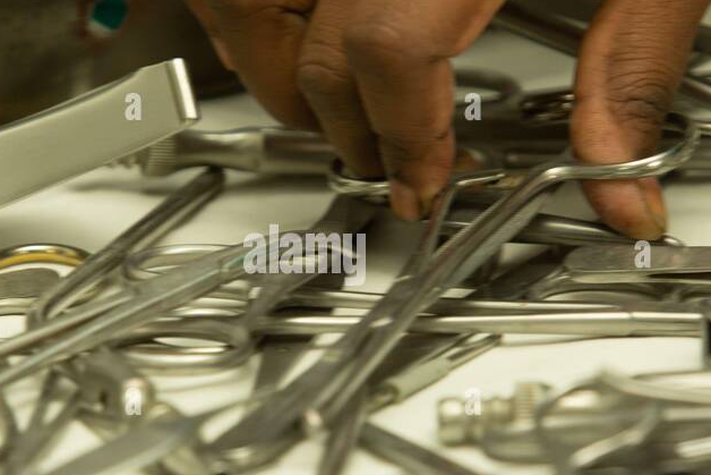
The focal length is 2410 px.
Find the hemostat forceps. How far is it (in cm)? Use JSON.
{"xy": [428, 289], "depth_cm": 52.1}
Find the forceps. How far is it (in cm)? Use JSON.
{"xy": [26, 344], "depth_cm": 50.4}
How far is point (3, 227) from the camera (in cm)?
60.1
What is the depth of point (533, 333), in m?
0.531
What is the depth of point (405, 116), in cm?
54.4
